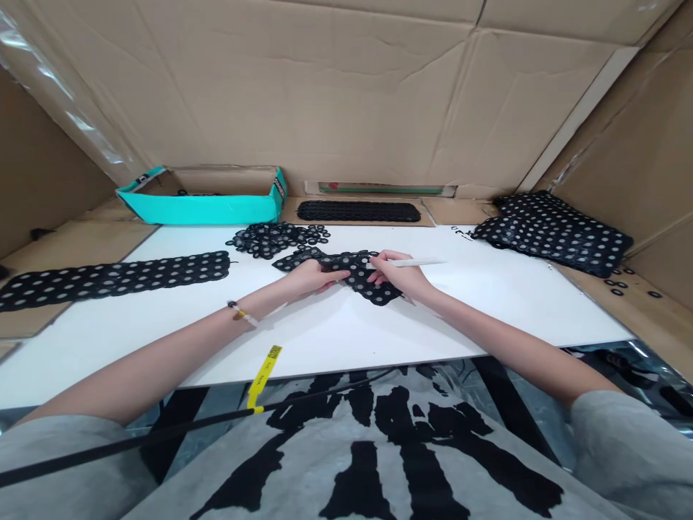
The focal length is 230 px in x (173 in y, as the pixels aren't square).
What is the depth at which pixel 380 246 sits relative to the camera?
0.524 meters

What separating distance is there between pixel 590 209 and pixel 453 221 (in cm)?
33.9

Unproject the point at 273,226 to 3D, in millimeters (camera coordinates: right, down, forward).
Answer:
(-161, -100, 543)

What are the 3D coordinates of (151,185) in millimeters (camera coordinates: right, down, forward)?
(-467, -240, 609)

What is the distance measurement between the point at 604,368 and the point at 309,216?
1492mm

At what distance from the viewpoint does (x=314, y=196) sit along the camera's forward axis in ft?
2.252

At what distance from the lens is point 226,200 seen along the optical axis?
1.656 ft

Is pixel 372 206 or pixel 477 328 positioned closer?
pixel 477 328

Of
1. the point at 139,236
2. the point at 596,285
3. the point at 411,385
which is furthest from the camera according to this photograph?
the point at 139,236

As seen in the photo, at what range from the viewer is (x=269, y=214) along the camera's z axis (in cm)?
53.3

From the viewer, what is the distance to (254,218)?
54.3cm

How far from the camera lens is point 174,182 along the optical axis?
25.23 inches

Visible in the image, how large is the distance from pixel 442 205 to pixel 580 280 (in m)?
0.421

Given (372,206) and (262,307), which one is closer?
(262,307)

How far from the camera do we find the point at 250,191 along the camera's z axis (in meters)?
0.648

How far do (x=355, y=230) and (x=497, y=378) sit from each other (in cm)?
47.9

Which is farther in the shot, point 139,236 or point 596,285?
point 139,236

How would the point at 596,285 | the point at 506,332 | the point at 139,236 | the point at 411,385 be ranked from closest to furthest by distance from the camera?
the point at 506,332
the point at 411,385
the point at 596,285
the point at 139,236

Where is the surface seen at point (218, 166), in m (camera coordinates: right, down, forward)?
(-0.312, -0.310, 0.606)

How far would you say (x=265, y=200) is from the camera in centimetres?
50.5

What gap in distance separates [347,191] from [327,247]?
1.166ft

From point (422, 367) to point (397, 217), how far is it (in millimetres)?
445

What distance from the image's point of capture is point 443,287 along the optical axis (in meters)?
0.436
